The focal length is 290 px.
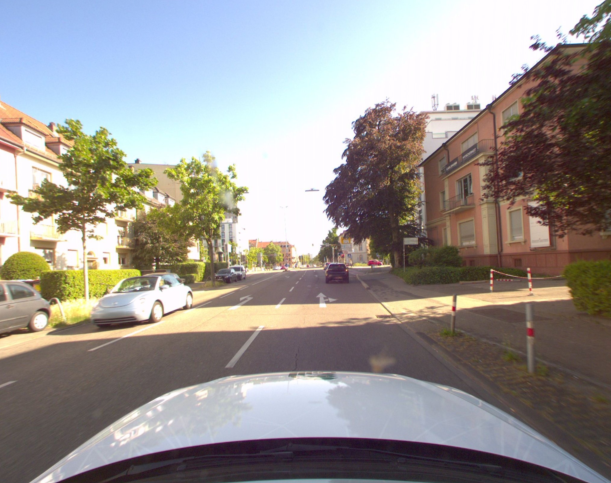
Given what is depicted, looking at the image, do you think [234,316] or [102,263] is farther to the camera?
[102,263]

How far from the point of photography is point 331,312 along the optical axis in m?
9.02

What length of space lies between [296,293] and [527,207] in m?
10.5

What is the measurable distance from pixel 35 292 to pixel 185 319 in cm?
421

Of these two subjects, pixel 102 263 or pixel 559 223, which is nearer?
pixel 559 223

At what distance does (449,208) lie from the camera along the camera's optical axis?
24.9m

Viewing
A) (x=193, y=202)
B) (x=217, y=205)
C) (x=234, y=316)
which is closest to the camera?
(x=234, y=316)

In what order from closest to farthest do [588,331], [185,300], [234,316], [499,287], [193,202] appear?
[588,331] < [234,316] < [185,300] < [499,287] < [193,202]

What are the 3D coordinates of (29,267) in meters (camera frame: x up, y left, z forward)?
(-1.69, 17.37, 18.38)

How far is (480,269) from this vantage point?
16.6m

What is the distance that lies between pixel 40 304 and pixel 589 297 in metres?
13.6

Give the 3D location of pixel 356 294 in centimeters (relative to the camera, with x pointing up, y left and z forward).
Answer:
(-254, -246, 1384)

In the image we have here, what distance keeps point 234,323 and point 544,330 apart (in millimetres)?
6830

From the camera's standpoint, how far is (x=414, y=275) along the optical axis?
55.7 ft

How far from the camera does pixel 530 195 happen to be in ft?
19.7

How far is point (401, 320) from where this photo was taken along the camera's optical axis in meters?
7.53

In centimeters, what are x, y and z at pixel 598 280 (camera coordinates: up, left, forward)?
(-76, -577, 562)

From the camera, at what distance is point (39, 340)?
738 cm

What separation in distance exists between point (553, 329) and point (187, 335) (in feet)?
24.5

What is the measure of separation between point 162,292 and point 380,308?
718cm

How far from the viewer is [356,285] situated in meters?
19.4

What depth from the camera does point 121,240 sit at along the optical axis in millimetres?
31025
